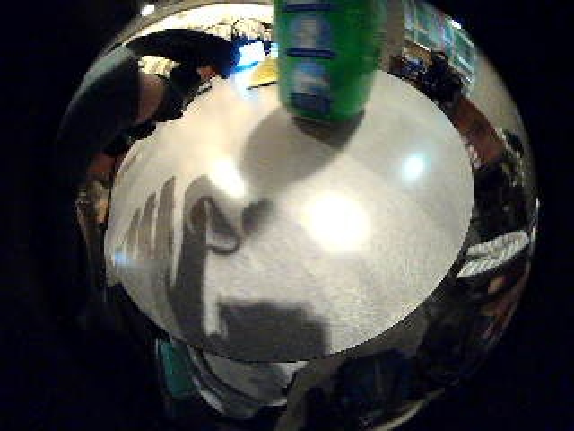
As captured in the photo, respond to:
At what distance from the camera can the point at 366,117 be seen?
0.214 m
